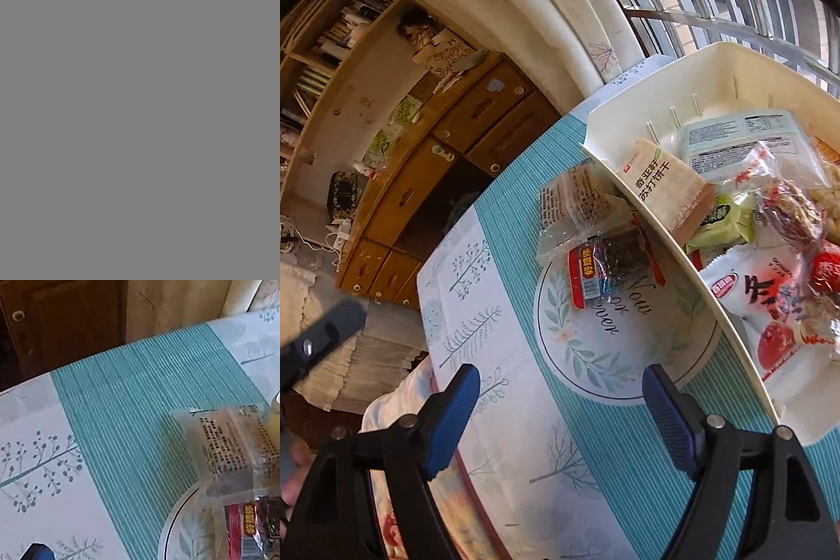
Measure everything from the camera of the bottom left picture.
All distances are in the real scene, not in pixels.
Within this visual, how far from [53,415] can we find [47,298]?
0.588 metres

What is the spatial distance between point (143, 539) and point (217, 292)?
0.376 m

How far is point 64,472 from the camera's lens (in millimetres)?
334

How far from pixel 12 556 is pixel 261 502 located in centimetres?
25.2

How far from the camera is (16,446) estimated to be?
34.8 centimetres

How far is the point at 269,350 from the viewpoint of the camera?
440 mm

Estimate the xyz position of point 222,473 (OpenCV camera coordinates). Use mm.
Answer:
(74, 47, 282)

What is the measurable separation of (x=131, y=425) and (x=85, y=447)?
0.057m

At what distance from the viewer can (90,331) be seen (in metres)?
0.998

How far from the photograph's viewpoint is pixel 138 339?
37.92 inches

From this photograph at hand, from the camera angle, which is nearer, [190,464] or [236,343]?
[190,464]

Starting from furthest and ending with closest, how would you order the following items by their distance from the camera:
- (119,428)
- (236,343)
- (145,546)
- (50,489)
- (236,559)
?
(236,343)
(119,428)
(50,489)
(145,546)
(236,559)

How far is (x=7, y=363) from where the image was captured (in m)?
1.236

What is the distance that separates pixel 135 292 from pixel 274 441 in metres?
0.642

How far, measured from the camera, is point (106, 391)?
1.279 ft

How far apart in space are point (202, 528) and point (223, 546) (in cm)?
2.9

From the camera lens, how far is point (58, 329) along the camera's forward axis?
0.937m

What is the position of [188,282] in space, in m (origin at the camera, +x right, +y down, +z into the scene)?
(0.074, -0.226, 0.497)

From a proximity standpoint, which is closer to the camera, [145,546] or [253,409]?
[145,546]

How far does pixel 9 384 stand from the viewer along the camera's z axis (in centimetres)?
119.4

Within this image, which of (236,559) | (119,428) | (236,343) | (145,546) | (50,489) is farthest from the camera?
(236,343)

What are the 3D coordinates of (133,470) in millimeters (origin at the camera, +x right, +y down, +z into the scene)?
(-7, 53, 337)

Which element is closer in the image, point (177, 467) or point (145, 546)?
point (145, 546)
